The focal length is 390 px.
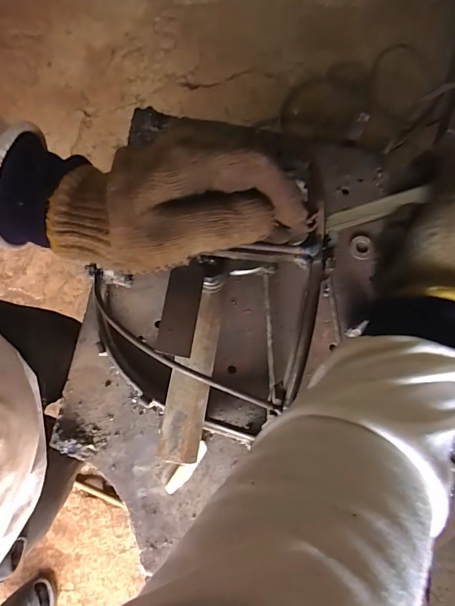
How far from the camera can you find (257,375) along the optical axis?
35.3 cm

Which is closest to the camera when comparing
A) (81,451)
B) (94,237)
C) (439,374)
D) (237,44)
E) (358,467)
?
(358,467)

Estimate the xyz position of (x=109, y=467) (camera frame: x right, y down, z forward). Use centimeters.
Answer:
(-10.0, 14.1, 33.2)

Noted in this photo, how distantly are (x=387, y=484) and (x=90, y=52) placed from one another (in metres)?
1.623

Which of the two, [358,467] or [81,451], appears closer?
[358,467]

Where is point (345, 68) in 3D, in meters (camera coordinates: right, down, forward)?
(0.406, -0.809, 1.342)

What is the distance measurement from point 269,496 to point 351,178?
0.326 m

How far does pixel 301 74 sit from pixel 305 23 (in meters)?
0.185

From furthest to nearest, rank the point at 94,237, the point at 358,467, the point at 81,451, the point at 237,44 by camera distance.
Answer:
the point at 237,44
the point at 81,451
the point at 94,237
the point at 358,467

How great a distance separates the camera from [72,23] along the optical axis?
1416 millimetres

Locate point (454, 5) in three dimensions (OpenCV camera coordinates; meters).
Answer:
(0.721, -0.945, 1.238)

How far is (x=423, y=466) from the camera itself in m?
0.186

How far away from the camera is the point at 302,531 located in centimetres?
16.4

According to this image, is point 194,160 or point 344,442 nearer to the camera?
point 344,442

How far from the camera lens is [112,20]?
1.431 meters

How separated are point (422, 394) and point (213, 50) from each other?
58.80 inches

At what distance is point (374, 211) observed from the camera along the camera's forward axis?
0.967ft

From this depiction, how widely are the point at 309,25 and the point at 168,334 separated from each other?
58.82 inches

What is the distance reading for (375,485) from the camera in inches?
6.91

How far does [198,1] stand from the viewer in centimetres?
138.9

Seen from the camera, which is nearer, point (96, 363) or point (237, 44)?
point (96, 363)

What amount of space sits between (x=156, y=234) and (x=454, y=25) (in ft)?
5.070

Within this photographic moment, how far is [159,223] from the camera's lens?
0.213 m
